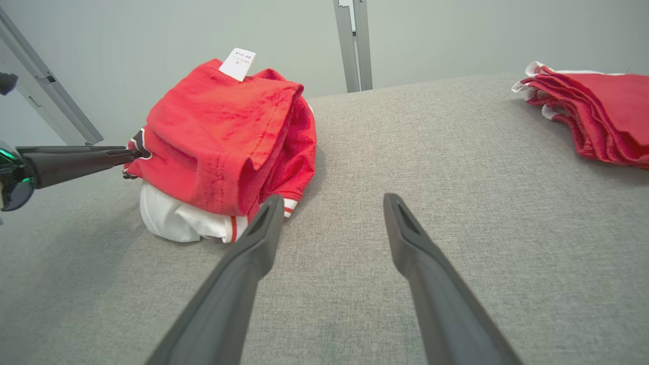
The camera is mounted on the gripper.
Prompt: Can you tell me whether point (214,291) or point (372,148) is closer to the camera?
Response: Point (214,291).

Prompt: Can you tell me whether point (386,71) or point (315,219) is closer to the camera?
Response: Point (315,219).

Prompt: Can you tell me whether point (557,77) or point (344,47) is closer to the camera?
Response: Point (557,77).

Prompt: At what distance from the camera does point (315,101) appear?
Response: Around 43.1cm.

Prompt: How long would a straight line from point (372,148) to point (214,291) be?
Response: Around 23.5cm.

